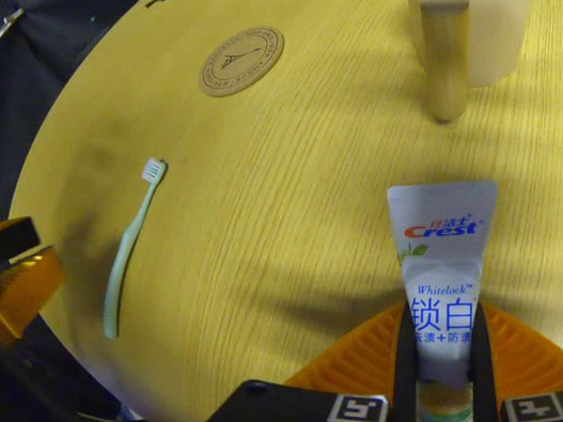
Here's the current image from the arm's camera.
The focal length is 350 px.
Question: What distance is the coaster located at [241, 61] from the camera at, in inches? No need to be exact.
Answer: 12in from the camera.

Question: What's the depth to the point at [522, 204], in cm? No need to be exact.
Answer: Somewhere near 15cm.

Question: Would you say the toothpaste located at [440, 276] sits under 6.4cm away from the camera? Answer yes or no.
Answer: no

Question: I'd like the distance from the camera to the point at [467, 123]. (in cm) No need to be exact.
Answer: Around 18cm.

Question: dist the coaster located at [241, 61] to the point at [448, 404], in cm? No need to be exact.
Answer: ~32cm

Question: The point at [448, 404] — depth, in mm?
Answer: It's roughly 99mm from the lens.

